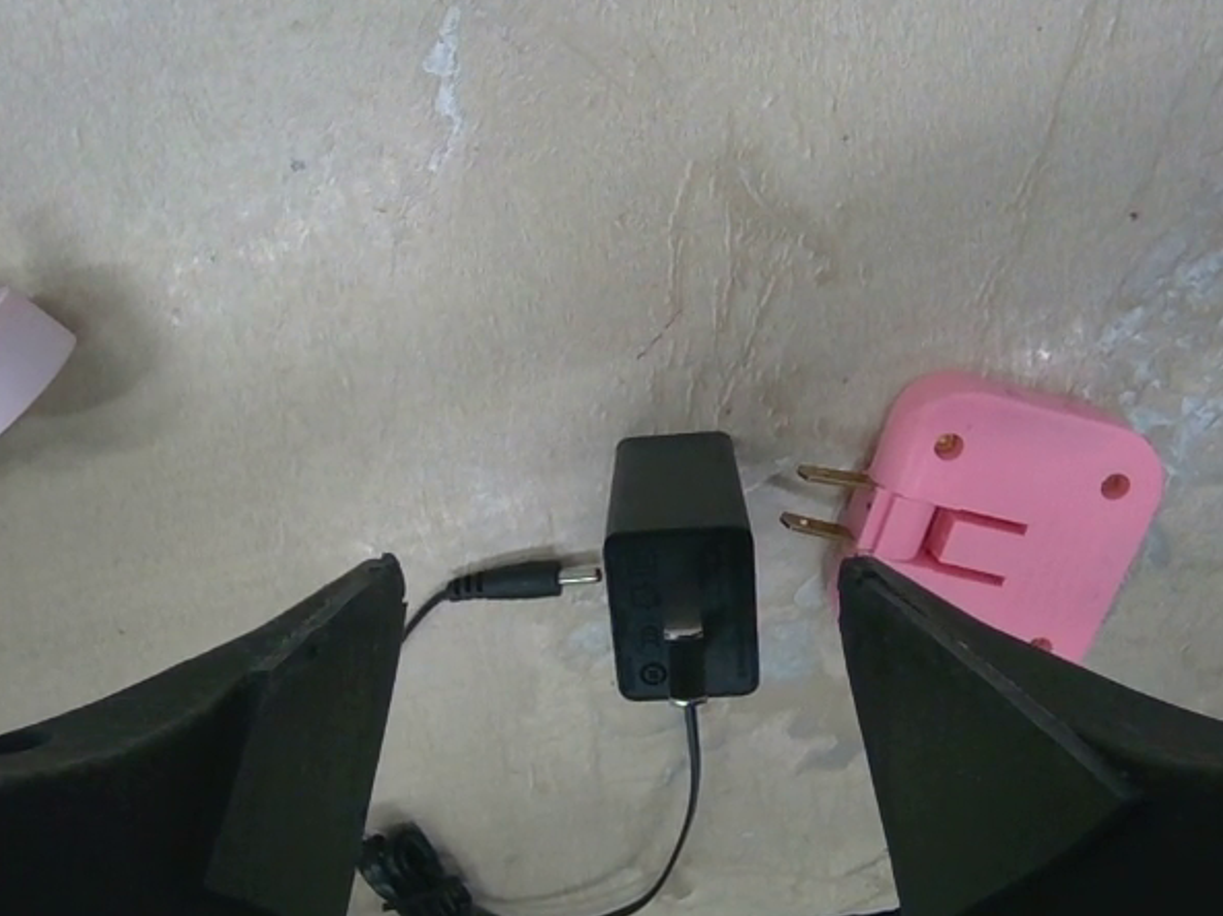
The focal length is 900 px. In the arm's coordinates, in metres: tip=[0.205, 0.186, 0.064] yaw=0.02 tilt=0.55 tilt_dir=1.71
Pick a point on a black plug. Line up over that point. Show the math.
Black plug: pixel (679, 551)
Spot straight below the gripper: (625, 583)
Gap right in the image ≈ 0.009 m
Gap up in the image ≈ 0.006 m
Image right, in the arm's axes = (cos(yaw), sin(yaw)) = (cos(0.02), sin(0.02)) = (1.000, 0.020)
Image up, in the arm's axes = (-sin(yaw), cos(yaw)) = (-0.020, 1.000)
Move = gap right × image right + gap up × image up = 0.009 × (1.000, 0.020) + 0.006 × (-0.020, 1.000) = (0.009, 0.006) m
Goal = tip + move = (0.205, 0.186) + (0.009, 0.006) = (0.214, 0.192) m
Distance to move = √(0.009² + 0.006²) = 0.011 m
Lined up before moving (within 0.02 m)? 0.011 < 0.02, so yes
